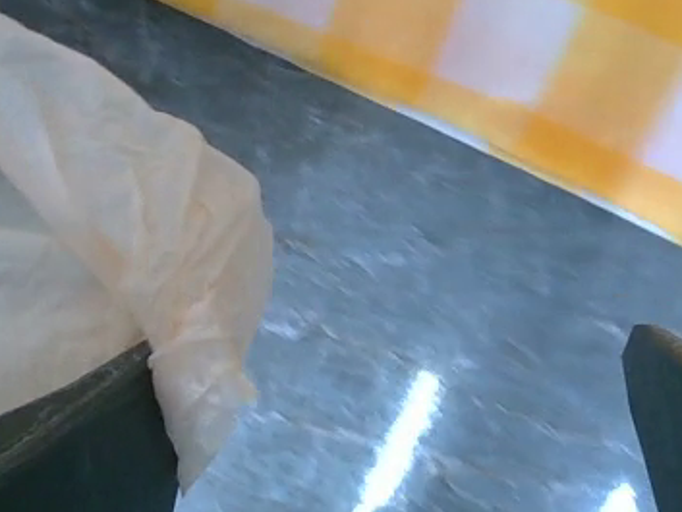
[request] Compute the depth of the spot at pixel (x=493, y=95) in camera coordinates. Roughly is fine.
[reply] 17cm
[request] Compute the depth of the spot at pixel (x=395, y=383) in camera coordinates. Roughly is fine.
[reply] 23cm
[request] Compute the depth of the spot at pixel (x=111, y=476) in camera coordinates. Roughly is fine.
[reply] 11cm
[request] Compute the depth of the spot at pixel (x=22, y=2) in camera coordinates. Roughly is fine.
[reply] 20cm
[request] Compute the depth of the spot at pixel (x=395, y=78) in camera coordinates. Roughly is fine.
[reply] 17cm
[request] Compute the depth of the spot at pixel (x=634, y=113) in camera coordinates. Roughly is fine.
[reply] 16cm
